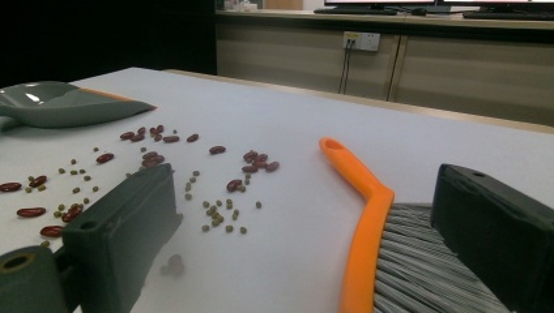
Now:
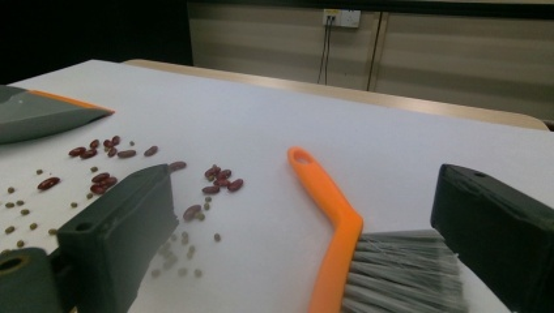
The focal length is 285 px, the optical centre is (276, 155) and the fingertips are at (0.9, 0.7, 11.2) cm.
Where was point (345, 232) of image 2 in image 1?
[378, 201]
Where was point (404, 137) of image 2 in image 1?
[427, 136]
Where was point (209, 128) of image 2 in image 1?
[244, 122]
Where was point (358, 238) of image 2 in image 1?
[390, 207]
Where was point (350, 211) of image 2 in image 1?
[382, 187]
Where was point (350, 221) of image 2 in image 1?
[382, 194]
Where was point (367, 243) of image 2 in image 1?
[400, 210]
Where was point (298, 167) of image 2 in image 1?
[330, 152]
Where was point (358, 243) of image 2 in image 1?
[390, 210]
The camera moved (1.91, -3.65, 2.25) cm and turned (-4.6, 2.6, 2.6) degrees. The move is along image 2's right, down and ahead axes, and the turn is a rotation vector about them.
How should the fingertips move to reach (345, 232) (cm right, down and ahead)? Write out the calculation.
Same point in image 1: (378, 201)
Lens distortion: small
Without the rotation = (378, 201) rotated by (4.6, -2.6, -2.6) degrees = (364, 173)
Parallax in y = 173 − 232 = -59 px
Pixels from centre = 173 − 155 = 18 px
Depth = (focal length × move down − pixels from centre × move ahead) ÷ parallax = (285 × (-3.65) − 18 × 2.25) ÷ (-59) = (-1040.25 − 40.5) ÷ (-59) = -1080.75 ÷ (-59) = 18.3 cm
Right of the camera = (x − centre x) × depth ÷ focal length = (345 − 276) × 18.3 ÷ 285 = 4.4 cm
Down from the camera = (y − centre y) × depth ÷ focal length = (232 − 155) × 18.3 ÷ 285 = 4.9 cm
From the fingertips = (right, down, depth) − fingertips = (4.4, 4.9, 18.3) − (0.9, 0.7, 11.2) = (3.5, 4.2, 7.1) cm
Between the fingers? no
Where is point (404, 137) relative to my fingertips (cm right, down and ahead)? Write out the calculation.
Same point in image 1: (427, 136)
Lens distortion: small
Without the rotation = (427, 136) rotated by (4.6, -2.6, -2.6) degrees = (411, 107)
Parallax in y = 107 − 137 = -30 px
Pixels from centre = 107 − 155 = -48 px
Depth = (focal length × move down − pixels from centre × move ahead) ÷ parallax = (285 × (-3.65) − (-48) × 2.25) ÷ (-30) = (-1040.25 − (-108)) ÷ (-30) = -932.25 ÷ (-30) = 31.1 cm
Right of the camera = (x − centre x) × depth ÷ focal length = (404 − 276) × 31.1 ÷ 285 = 14.0 cm
Down from the camera = (y − centre y) × depth ÷ focal length = (137 − 155) × 31.1 ÷ 285 = -2.0 cm
From the fingertips = (right, down, depth) − fingertips = (14.0, -2.0, 31.1) − (0.9, 0.7, 11.2) = (13.1, -2.7, 19.9) cm
Between the fingers? no
